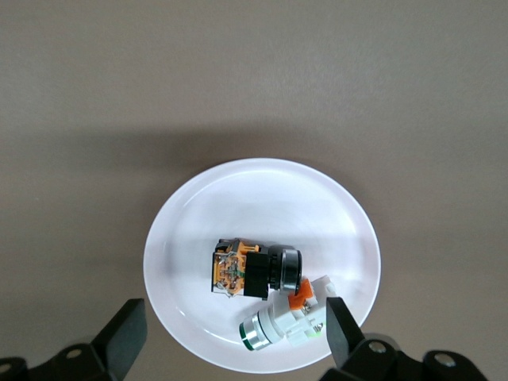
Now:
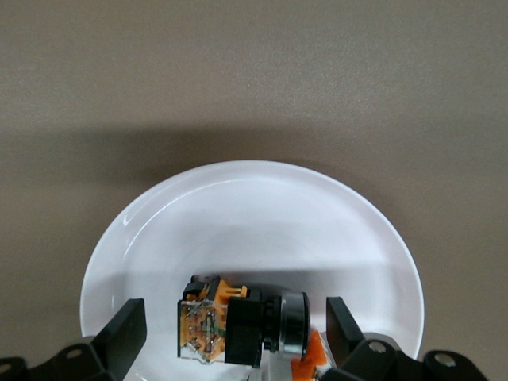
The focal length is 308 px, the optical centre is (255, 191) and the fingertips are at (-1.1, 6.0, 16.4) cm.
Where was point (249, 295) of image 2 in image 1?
[260, 251]
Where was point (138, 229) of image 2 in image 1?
[182, 206]
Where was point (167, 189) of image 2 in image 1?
[204, 178]
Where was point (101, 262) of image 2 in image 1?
[157, 228]
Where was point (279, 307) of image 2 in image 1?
[280, 259]
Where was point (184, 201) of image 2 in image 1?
[215, 186]
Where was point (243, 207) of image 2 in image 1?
[256, 190]
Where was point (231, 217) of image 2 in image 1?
[248, 197]
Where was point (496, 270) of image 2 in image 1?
[435, 237]
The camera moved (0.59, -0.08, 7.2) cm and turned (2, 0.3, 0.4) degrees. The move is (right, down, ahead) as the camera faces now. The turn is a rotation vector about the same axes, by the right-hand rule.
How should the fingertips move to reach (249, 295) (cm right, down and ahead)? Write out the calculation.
In image 1: (260, 251)
Lens distortion: small
Corrected for the turn = (260, 251) rotated by (-2, -0.3, -0.4) degrees = (259, 262)
Shift in y = 262 − 295 = -33 px
Pixels from centre = 262 − 191 = 71 px
Depth = (focal length × move down − pixels from centre × move ahead) ÷ shift = (308 × (-0.08) − 71 × 7.2) ÷ (-33) = (-24.64 − 511.2) ÷ (-33) = -535.84 ÷ (-33) = 16.2 cm
Right of the camera = (x − centre x) × depth ÷ focal length = (249 − 255) × 16.2 ÷ 308 = -0.3 cm
Down from the camera = (y − centre y) × depth ÷ focal length = (295 − 191) × 16.2 ÷ 308 = 5.5 cm
Offset = (right, down, depth) − fingertips = (-0.3, 5.5, 16.2) − (-1.1, 6.0, 16.4) = (0.8, -0.5, -0.2) cm
If I closed now, would that point be between the fingertips? yes
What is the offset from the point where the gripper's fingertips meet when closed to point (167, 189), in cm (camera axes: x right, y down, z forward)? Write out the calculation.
In image 1: (204, 178)
Lens distortion: small
Corrected for the turn = (204, 178) rotated by (-2, -0.3, -0.4) degrees = (202, 189)
Shift in x = 202 − 167 = 35 px
Pixels from centre = 202 − 255 = -53 px
Depth = (focal length × move right − pixels from centre × move ahead) ÷ shift = (308 × 0.59 − (-53) × 7.2) ÷ 35 = (181.72 − (-381.6)) ÷ 35 = 563.32 ÷ 35 = 16.1 cm
Right of the camera = (x − centre x) × depth ÷ focal length = (167 − 255) × 16.1 ÷ 308 = -4.6 cm
Down from the camera = (y − centre y) × depth ÷ focal length = (189 − 191) × 16.1 ÷ 308 = -0.1 cm
Offset = (right, down, depth) − fingertips = (-4.6, -0.1, 16.1) − (-1.1, 6.0, 16.4) = (-3.5, -6.1, -0.3) cm
If I closed now, would that point be between the fingertips? no
